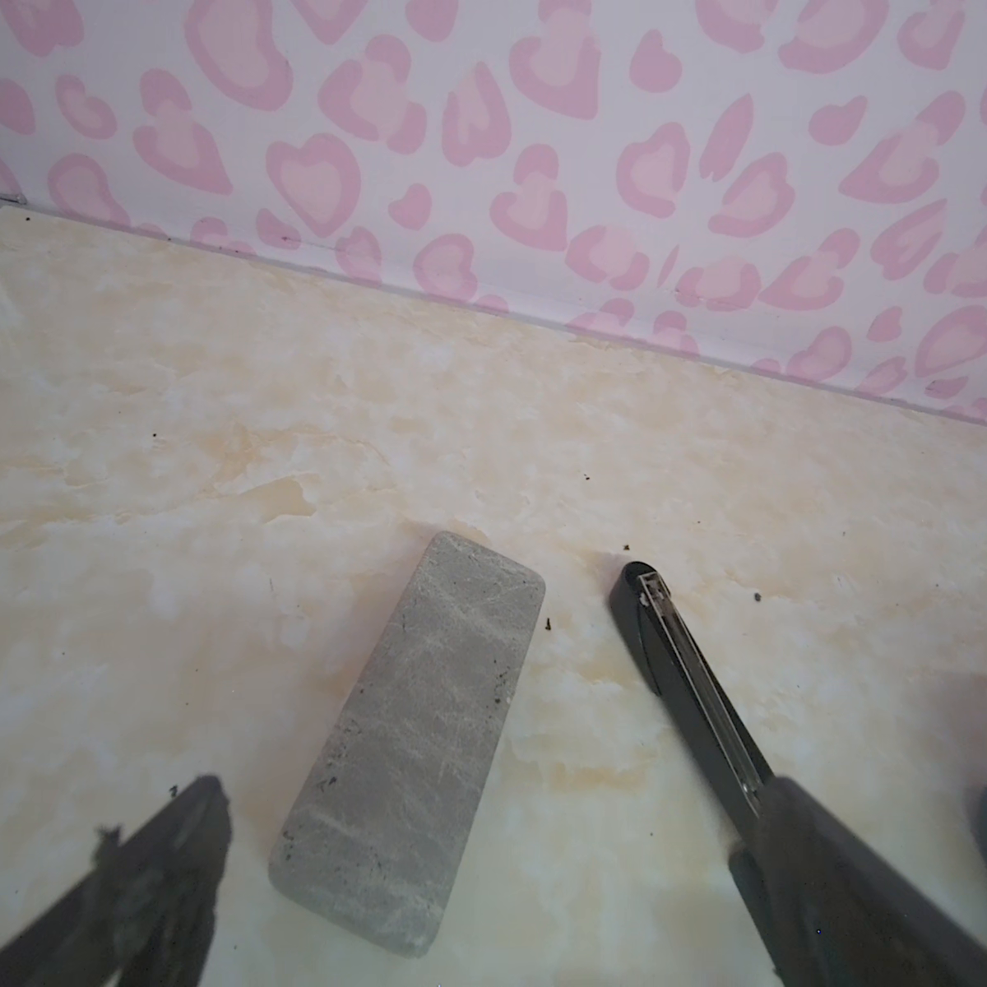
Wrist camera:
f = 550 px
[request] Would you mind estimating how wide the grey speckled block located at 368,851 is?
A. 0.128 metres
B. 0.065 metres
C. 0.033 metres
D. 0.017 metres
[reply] B
